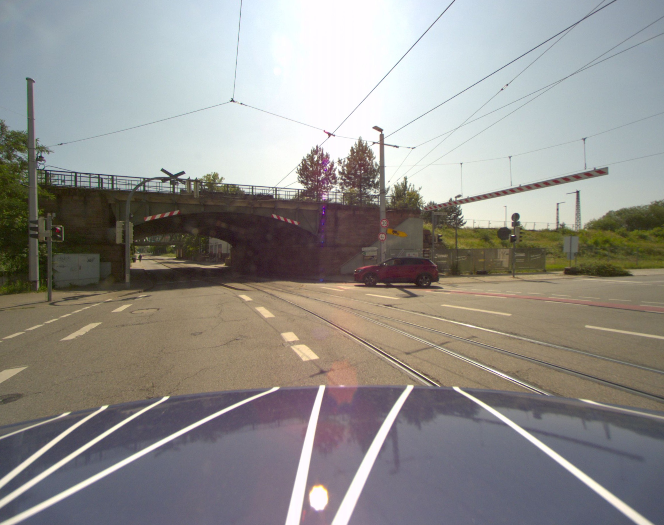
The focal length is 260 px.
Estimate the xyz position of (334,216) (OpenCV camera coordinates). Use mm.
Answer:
(181, -3794, 21071)

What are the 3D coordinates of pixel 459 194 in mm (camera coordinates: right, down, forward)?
(9390, -4989, 19439)

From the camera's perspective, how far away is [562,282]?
15.9 meters

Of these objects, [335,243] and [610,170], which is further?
[335,243]

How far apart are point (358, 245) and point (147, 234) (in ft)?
79.3

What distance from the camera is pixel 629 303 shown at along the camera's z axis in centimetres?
893

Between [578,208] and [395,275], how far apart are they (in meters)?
83.5

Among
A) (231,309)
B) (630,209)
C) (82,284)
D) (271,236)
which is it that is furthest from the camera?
(630,209)

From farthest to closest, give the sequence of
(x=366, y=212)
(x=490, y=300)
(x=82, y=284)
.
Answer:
(x=366, y=212) → (x=82, y=284) → (x=490, y=300)

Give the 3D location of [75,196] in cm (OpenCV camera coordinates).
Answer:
(-1559, -402, 1515)

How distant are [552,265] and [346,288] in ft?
68.3

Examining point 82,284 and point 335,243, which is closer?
point 82,284

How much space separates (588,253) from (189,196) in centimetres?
4855

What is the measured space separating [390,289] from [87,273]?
16.5 meters

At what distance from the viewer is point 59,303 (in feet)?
32.7

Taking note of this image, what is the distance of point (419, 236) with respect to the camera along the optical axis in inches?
928

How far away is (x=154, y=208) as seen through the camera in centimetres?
1737

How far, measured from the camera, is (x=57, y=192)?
14795 millimetres

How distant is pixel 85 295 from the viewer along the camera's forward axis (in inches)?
462

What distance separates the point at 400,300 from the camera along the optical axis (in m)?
9.53

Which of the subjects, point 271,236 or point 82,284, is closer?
point 82,284

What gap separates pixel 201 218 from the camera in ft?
69.3

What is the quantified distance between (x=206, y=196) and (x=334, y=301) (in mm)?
13389
